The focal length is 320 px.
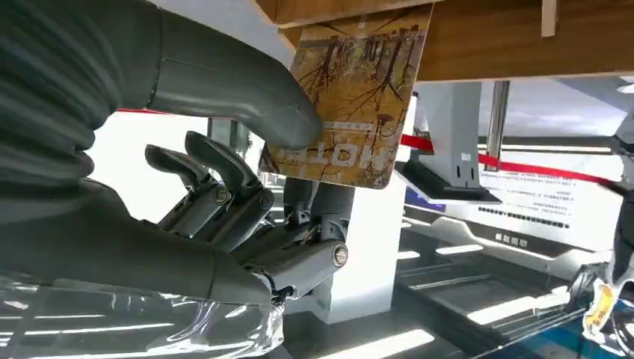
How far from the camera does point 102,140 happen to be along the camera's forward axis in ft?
8.84

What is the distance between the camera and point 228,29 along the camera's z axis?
8.485 feet

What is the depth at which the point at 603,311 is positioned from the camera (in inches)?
61.98

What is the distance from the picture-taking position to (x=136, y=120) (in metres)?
2.81

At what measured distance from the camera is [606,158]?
212.85 inches
